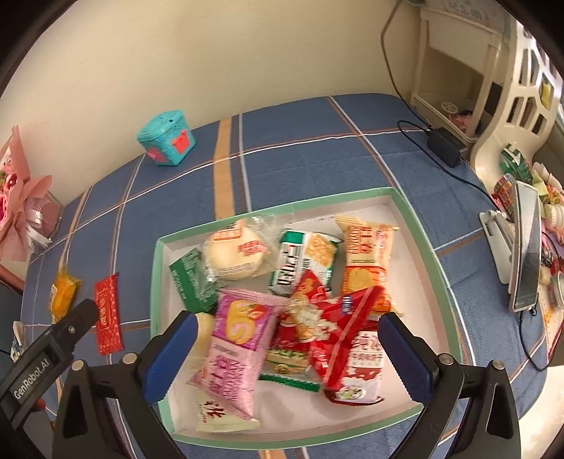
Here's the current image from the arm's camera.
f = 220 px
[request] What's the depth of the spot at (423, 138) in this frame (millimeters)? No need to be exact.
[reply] 308 mm
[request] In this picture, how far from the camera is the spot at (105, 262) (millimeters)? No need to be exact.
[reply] 269 mm
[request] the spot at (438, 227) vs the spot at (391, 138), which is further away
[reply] the spot at (391, 138)
